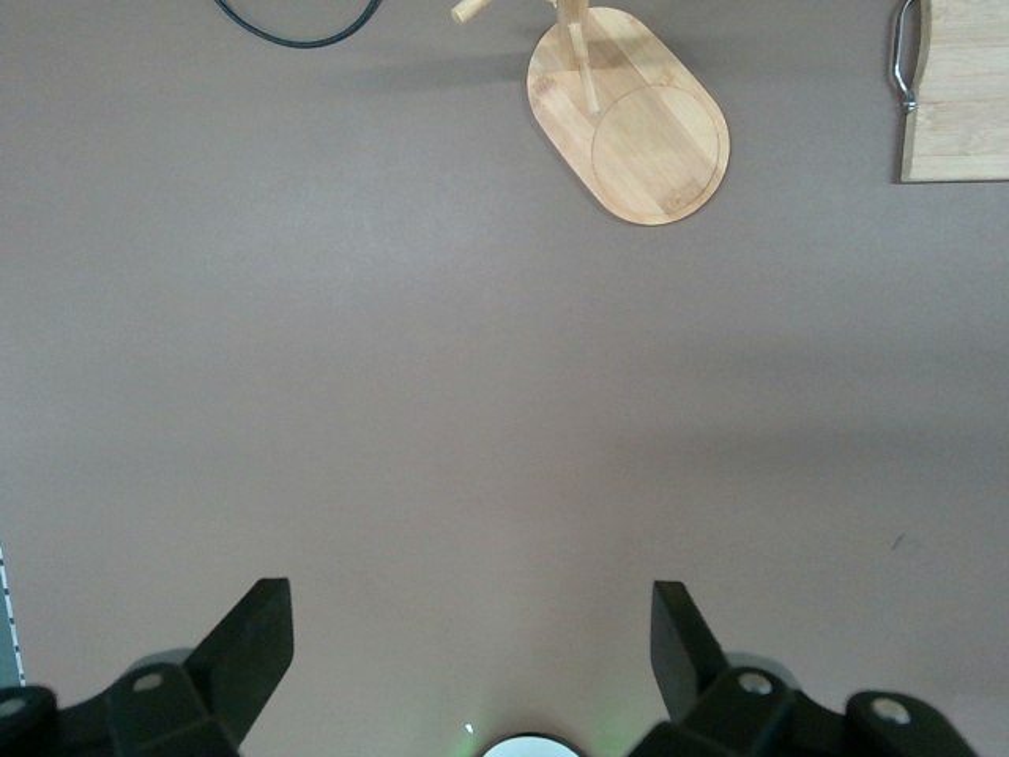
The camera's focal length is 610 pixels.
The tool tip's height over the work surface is 48.0 cm.
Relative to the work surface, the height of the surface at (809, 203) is 0.0 cm.
